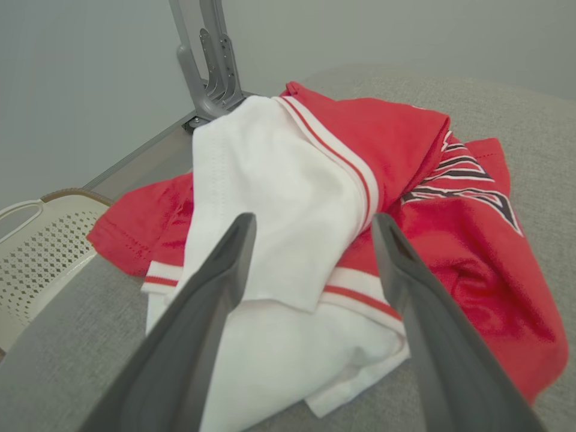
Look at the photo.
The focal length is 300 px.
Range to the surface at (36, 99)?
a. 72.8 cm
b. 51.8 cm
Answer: b. 51.8 cm
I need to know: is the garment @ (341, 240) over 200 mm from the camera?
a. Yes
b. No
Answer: b. No
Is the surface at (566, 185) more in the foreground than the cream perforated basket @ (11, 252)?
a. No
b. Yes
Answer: b. Yes
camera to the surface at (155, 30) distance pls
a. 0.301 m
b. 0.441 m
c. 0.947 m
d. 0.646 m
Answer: d. 0.646 m
